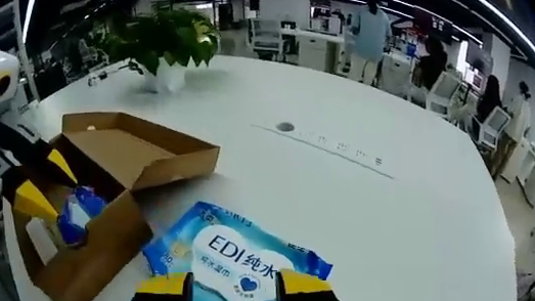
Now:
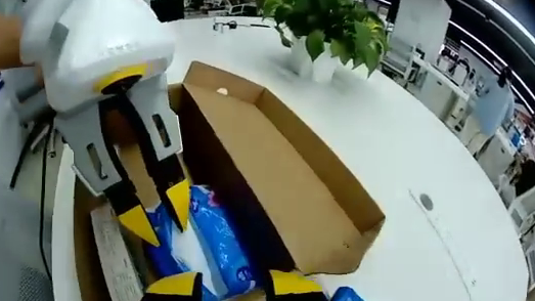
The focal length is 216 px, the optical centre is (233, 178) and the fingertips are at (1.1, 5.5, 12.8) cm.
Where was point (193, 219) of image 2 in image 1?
[83, 205]
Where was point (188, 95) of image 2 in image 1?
[66, 139]
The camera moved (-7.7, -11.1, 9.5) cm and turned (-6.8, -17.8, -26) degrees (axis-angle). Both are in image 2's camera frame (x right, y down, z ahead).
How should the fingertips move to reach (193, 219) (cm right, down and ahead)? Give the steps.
Same point in image 1: (83, 205)
Lens distortion: too large to triangulate
Depth by eye ≈ 20.2 cm
Right of the camera = (x - centre x) * depth / focal length = (193 - 233) * 20.2 / 216 = -3.7 cm
Down from the camera = (y - centre y) * depth / focal length = (219 - 178) * 20.2 / 216 = 3.8 cm
From the fingertips = (right, down, depth) - fingertips = (-3.7, 3.8, 20.2) - (1.1, 5.5, 12.8) = (-4.8, -1.7, 7.4) cm
Between the fingers? no
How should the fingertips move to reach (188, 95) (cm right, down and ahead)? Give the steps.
Same point in image 1: (66, 139)
Lens distortion: too large to triangulate
Depth by eye ≈ 27.3 cm
Right of the camera ≈ -6.0 cm
Down from the camera ≈ -11.2 cm
From the fingertips = (right, down, depth) - fingertips = (-6.0, -11.2, 27.3) - (1.1, 5.5, 12.8) = (-7.1, -16.7, 14.5) cm
Between the fingers? no
